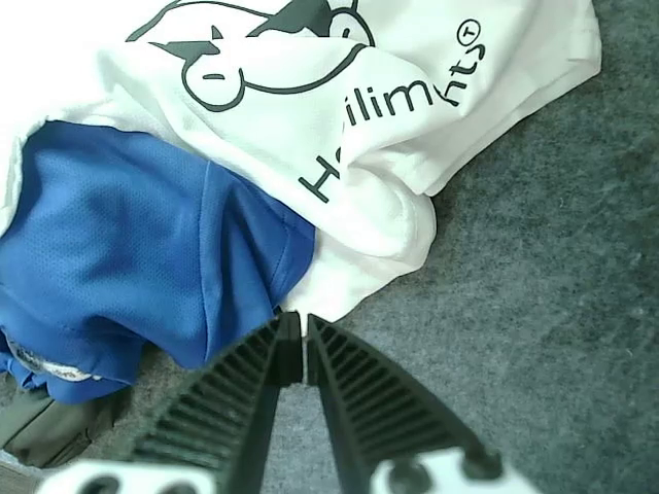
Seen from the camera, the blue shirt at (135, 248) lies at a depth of 19.8 cm.
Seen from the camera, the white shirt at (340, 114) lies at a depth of 21.5 cm.
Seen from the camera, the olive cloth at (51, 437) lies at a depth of 25.1 cm.
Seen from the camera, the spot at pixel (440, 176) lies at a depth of 21.5 cm.
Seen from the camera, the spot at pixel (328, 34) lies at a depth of 21.3 cm.
